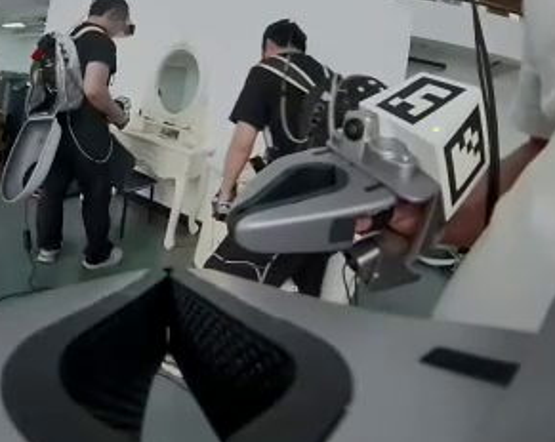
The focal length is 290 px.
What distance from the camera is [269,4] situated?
190.7 cm

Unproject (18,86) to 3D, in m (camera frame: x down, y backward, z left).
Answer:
(-1.106, -1.665, 2.287)

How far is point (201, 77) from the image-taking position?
2087 millimetres

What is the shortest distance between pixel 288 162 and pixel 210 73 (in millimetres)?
2263

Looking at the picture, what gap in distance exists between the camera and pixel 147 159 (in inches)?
83.21

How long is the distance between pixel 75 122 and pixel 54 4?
2.806 meters

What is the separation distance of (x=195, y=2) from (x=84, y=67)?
5.061ft

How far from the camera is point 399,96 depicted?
220mm

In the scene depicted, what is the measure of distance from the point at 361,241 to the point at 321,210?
6.5cm

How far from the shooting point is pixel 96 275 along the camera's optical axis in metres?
1.514

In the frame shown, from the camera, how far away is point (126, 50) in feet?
7.009

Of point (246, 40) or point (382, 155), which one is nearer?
point (382, 155)

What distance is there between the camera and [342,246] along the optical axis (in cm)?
20.0

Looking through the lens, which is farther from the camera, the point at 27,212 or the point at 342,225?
the point at 27,212

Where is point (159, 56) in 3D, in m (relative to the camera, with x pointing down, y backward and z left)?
(-1.460, -2.119, 0.993)

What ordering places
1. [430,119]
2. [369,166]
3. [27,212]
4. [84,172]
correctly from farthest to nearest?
[27,212]
[84,172]
[369,166]
[430,119]

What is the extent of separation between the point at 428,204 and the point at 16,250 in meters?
2.031

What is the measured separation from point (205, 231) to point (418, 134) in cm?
181.9

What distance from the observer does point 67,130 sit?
111.3cm

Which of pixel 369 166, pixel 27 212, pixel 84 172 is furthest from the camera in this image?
pixel 27 212

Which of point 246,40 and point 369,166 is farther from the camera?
point 246,40

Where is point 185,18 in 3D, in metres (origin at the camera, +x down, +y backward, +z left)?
(-1.749, -1.991, 0.696)

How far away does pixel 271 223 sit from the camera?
7.02 inches
